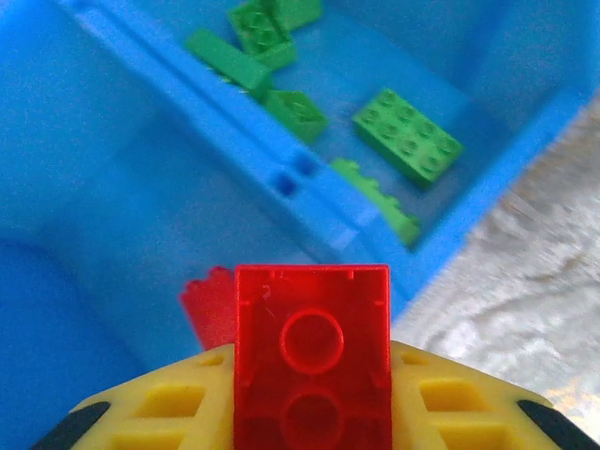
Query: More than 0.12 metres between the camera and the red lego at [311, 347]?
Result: no
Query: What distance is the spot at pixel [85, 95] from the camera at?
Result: 0.226 metres
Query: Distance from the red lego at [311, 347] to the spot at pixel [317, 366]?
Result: 0.004 metres
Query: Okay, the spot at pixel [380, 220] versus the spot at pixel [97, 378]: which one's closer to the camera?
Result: the spot at pixel [380, 220]
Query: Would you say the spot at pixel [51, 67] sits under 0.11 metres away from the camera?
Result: no
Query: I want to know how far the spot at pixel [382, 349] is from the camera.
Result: 0.073 metres
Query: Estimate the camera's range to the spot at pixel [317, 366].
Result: 0.071 metres
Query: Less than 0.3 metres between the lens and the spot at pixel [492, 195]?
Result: yes
